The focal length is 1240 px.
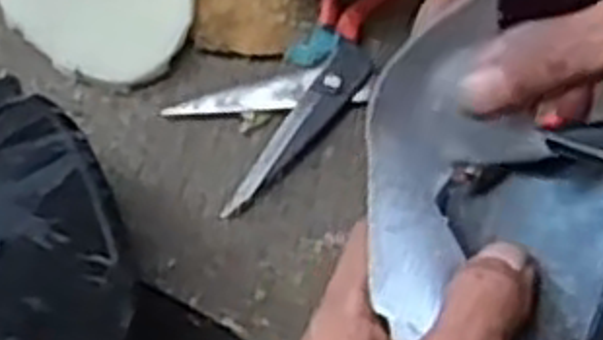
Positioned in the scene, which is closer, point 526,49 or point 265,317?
point 526,49

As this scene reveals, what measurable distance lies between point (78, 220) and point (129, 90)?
10.4cm

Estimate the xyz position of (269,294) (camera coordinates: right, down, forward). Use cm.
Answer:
(-1.6, 6.1, 61.8)

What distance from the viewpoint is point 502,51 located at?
1.310 ft

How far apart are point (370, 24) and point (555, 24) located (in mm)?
245

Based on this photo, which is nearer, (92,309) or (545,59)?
(545,59)

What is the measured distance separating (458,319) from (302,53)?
27.9 centimetres

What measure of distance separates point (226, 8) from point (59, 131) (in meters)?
0.126

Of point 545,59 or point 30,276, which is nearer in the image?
point 545,59

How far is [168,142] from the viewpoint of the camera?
0.627 metres

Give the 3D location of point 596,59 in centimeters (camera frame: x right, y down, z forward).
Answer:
(9.1, -3.5, 39.4)

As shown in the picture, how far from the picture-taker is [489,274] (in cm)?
39.7

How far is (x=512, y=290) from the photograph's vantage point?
0.394 m

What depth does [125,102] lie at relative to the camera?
629 millimetres

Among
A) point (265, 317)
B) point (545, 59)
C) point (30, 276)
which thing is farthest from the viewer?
point (265, 317)

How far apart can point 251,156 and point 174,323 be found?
0.092 meters

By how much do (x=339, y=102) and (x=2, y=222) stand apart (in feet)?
0.595

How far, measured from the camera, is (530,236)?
1.404ft

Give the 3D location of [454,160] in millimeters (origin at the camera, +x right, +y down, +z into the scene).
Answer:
(53, -4, 440)

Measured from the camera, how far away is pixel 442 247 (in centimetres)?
41.4

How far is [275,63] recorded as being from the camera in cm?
63.4

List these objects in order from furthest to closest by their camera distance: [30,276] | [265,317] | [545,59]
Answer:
[265,317], [30,276], [545,59]

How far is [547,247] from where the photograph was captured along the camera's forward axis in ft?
1.391
